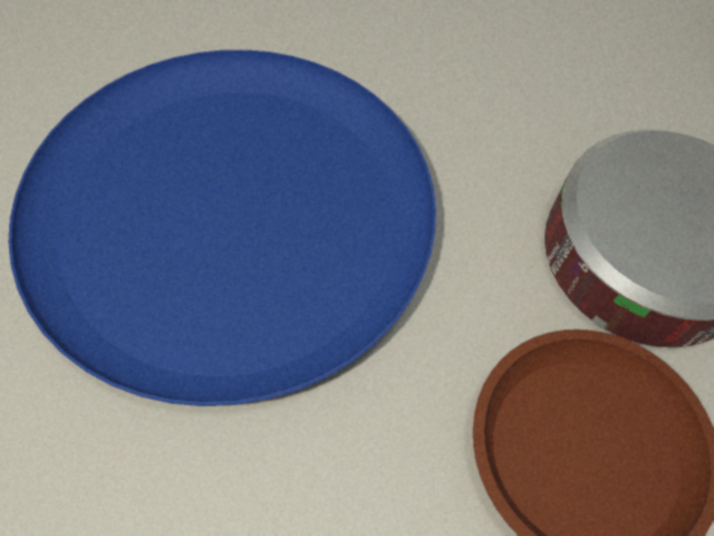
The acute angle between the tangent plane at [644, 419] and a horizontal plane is 0°.
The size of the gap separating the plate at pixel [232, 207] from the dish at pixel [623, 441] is 0.04 meters.
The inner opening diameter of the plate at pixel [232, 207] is 0.17 meters.
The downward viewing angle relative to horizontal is 61°.
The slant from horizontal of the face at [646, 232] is 0°.
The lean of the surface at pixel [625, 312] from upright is 0°.
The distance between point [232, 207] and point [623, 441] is 0.18 meters.
